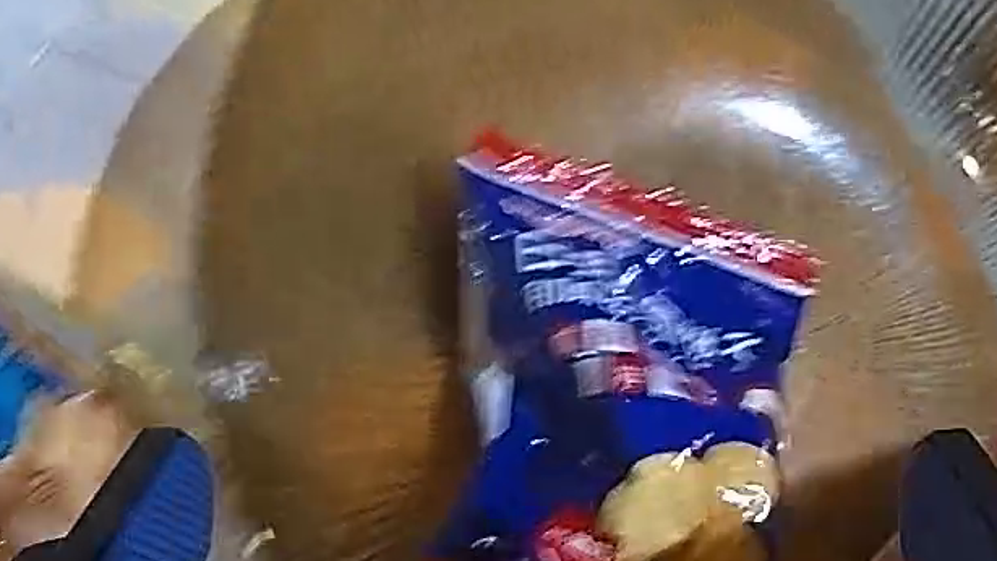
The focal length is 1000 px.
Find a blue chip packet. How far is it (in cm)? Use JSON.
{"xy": [626, 407], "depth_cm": 18.8}
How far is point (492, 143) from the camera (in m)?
0.218
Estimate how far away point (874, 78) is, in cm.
30.7
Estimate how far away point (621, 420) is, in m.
0.186
